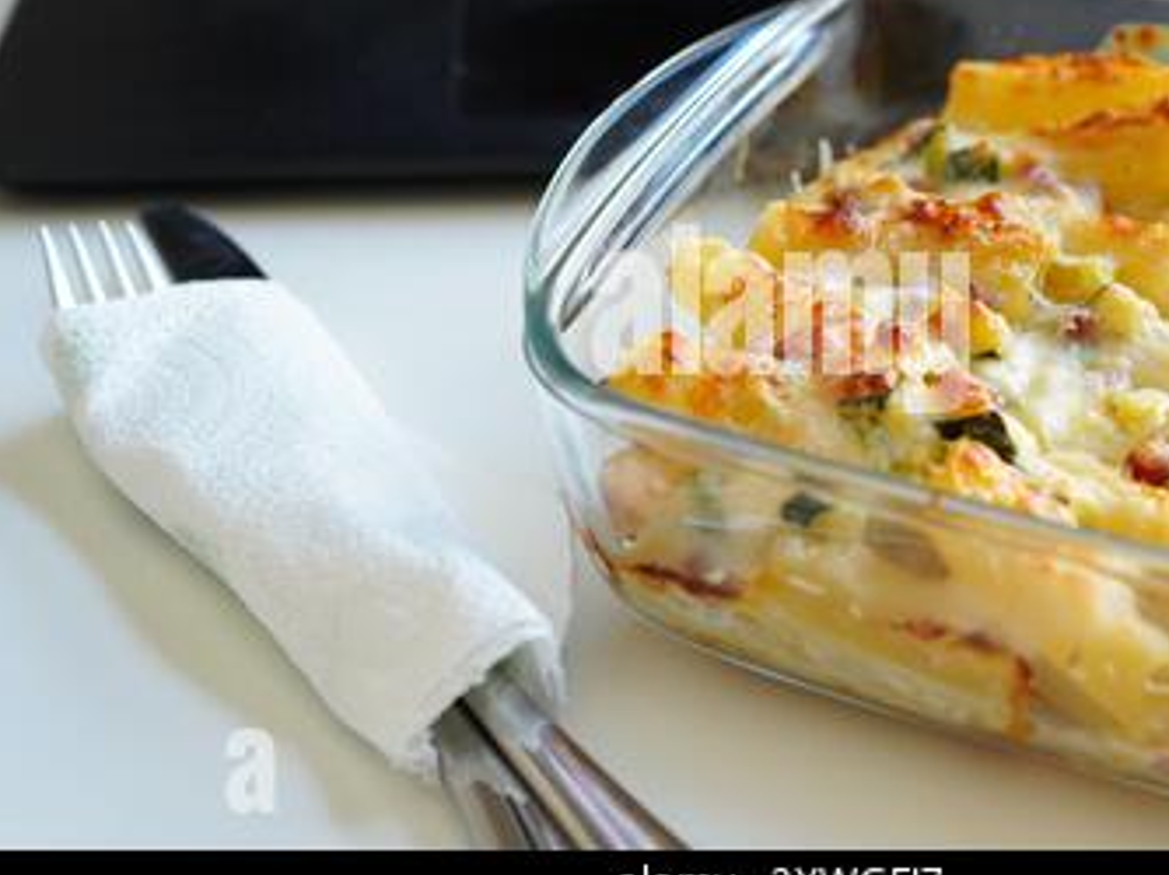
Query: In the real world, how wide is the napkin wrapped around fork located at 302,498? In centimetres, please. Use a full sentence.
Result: Edge to edge, the napkin wrapped around fork located at 302,498 spans 4.6 cm.
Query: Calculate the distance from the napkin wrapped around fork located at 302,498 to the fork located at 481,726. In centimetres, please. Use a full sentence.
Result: A string stretched from the napkin wrapped around fork located at 302,498 to the fork located at 481,726 would measure 6.5 cm.
